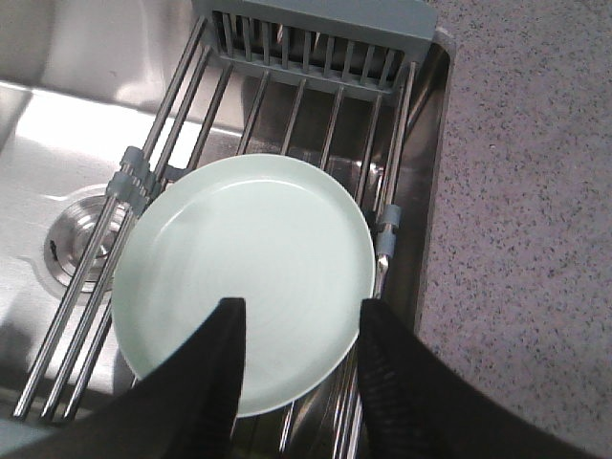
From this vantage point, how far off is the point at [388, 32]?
36.2 centimetres
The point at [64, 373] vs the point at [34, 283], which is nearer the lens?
the point at [64, 373]
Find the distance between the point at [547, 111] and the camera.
34.1 centimetres
